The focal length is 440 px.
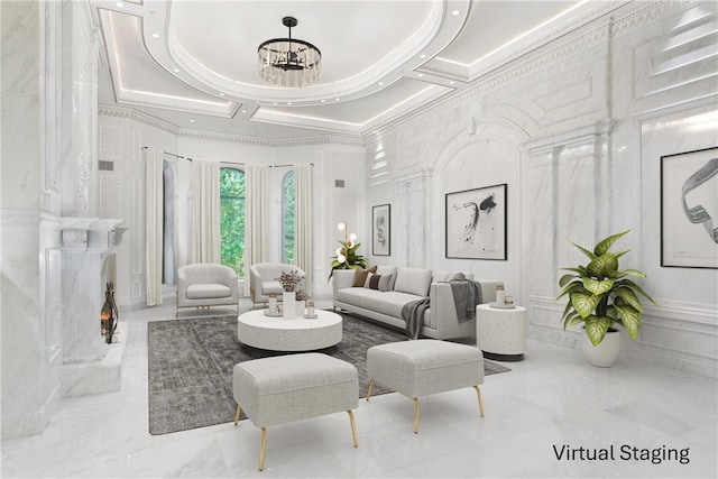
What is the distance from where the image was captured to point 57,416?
282 cm

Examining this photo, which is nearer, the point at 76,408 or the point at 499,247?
the point at 76,408

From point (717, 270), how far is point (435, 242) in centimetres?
374

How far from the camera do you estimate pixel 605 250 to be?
397 cm

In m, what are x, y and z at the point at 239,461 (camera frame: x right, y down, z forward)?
(-0.61, 1.14, 2.24)

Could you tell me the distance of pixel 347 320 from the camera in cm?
624

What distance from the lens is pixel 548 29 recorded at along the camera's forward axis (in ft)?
15.8

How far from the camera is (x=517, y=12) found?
180 inches

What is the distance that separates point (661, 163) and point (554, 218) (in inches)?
46.7

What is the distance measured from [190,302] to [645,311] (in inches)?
226

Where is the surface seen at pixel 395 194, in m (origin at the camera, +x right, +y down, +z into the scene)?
(0.66, -0.81, 7.90)

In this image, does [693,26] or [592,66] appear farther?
[592,66]

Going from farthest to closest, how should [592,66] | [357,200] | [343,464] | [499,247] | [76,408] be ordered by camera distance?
1. [357,200]
2. [499,247]
3. [592,66]
4. [76,408]
5. [343,464]

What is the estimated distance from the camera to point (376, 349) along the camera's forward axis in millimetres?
2977

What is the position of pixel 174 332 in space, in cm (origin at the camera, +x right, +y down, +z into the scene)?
(-226, 114, 534)

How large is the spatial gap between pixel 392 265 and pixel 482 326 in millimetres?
3794

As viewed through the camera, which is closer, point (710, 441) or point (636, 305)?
point (710, 441)

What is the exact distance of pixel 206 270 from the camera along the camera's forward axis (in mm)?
7281

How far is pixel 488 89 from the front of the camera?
585cm

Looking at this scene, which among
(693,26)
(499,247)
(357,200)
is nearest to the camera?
(693,26)

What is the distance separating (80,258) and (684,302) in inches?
194

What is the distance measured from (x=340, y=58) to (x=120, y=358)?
4417 mm

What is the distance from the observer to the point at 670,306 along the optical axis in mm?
3836
